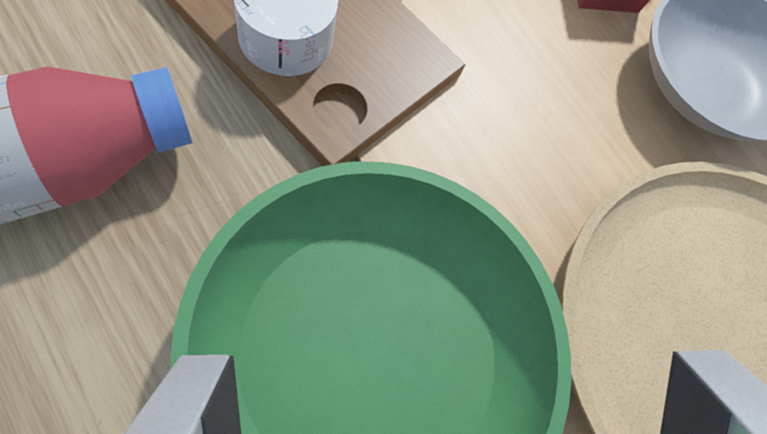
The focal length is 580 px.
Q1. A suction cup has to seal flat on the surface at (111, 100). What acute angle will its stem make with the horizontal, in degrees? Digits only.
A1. 65

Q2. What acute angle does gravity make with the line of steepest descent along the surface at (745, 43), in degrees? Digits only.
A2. 48

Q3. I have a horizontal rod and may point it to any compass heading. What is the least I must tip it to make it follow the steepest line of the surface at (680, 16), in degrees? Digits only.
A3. 50

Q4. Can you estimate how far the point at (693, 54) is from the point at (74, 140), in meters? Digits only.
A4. 0.292

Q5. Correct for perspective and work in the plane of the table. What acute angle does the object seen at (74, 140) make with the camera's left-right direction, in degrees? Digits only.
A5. 23

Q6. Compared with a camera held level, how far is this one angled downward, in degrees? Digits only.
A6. 67

